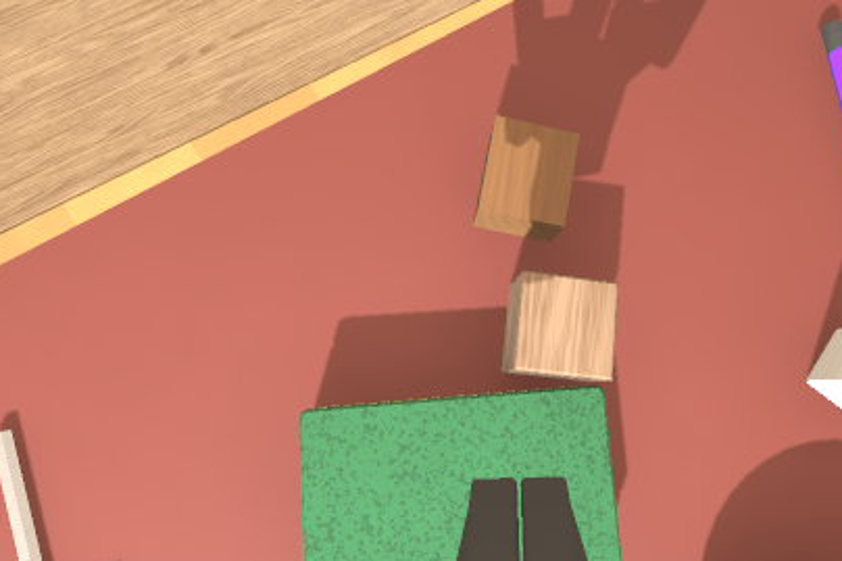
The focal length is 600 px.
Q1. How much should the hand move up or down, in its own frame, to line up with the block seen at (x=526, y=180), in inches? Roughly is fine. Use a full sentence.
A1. In the gripper's frame, the block seen at (x=526, y=180) sits relative to its pointing line, up or down, at 3 inches up.

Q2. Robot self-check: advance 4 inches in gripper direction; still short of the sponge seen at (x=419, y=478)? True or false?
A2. false

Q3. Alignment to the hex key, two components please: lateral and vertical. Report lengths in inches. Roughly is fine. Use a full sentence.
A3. Lining up the fingers on the hex key means moving them 6 inches left and 2 inches down.

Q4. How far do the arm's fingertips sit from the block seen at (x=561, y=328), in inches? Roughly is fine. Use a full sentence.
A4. Measured from the fingertips, the block seen at (x=561, y=328) is 3 inches away.

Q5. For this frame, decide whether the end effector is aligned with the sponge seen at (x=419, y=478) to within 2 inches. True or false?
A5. true

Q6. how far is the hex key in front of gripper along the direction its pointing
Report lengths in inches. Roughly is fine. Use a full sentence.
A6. Along the tool axis, the hex key sits beyond the tool tip by 2 inches.

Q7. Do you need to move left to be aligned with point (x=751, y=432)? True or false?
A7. false

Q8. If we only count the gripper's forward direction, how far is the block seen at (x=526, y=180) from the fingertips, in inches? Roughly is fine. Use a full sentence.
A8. The approach depth from the fingertips to the block seen at (x=526, y=180) is about 4 inches.

